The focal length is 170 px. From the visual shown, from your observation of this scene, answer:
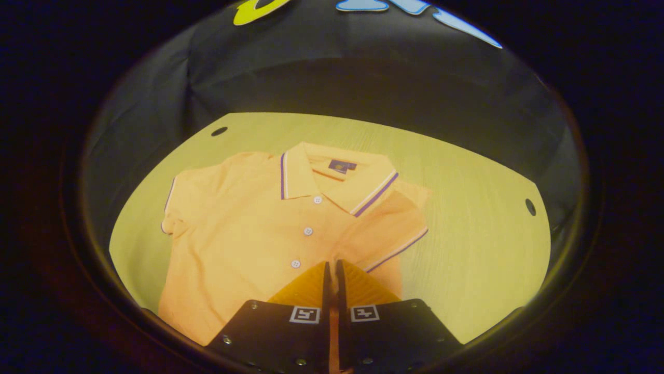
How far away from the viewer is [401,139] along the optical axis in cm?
29.8

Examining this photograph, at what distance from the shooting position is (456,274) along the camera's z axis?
0.374ft

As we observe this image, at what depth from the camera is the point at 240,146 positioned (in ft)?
0.95

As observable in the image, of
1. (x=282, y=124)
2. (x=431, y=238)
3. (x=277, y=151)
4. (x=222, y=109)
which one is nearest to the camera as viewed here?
(x=431, y=238)

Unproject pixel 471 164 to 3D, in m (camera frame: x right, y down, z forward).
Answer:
(0.281, -0.061, 0.245)

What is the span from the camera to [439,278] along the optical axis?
0.12 m

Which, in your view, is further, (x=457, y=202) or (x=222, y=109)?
(x=222, y=109)

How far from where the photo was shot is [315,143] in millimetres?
285

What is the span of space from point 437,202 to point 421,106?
25.0 centimetres

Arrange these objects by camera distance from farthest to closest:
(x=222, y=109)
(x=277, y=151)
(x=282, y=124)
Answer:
(x=222, y=109)
(x=282, y=124)
(x=277, y=151)

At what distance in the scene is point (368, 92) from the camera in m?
0.30

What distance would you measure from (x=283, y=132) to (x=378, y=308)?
0.36m

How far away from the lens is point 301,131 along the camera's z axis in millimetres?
322

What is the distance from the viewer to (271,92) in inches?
14.80

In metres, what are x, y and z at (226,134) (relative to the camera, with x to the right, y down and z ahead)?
(-0.274, -0.167, 0.342)

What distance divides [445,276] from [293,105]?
19.94 inches

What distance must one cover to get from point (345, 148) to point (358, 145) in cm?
2.8

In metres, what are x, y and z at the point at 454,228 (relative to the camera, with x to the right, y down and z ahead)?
(0.143, 0.050, 0.153)

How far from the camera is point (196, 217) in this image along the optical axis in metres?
0.16

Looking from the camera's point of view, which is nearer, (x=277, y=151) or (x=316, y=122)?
(x=277, y=151)

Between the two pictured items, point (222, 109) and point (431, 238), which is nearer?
point (431, 238)

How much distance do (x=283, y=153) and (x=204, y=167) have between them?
6.45 inches
